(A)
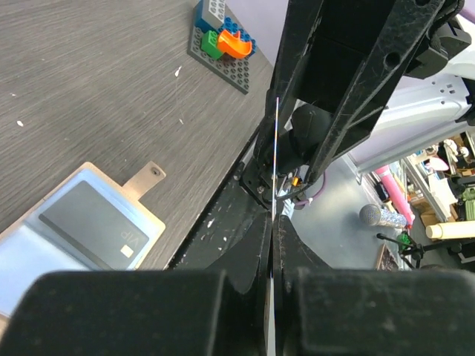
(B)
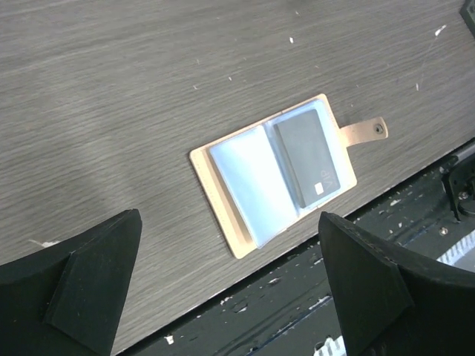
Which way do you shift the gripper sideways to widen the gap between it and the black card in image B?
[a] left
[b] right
[a]

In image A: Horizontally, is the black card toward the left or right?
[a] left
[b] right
[a]

